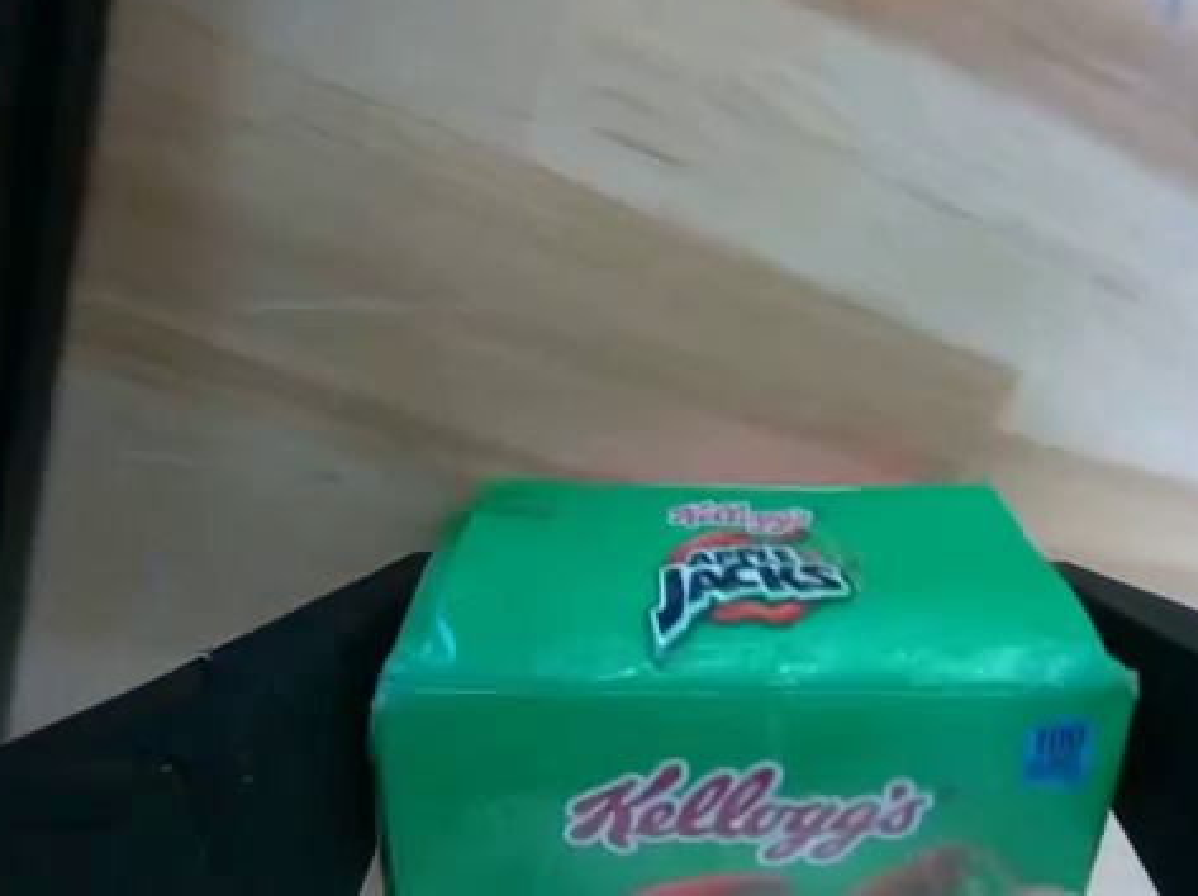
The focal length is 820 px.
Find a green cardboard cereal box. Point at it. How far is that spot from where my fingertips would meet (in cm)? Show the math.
Where the fingertips would meet: at (741, 591), depth ≈ 11.0 cm
Green cardboard cereal box: at (740, 692), depth ≈ 7.8 cm
Forward = object depth - fingertip depth = 7.8 - 11.0 = -3.2 cm
Right of the fingertips ≈ -0.3 cm
Down from the fingertips ≈ 0.4 cm
Straight-line distance = √(forward² + right² + down²) = √((-3.2)² + (-0.3)² + 0.4²) = 3.2 cm
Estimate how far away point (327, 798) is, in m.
0.08
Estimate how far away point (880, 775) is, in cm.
8.1
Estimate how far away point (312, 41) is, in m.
0.09
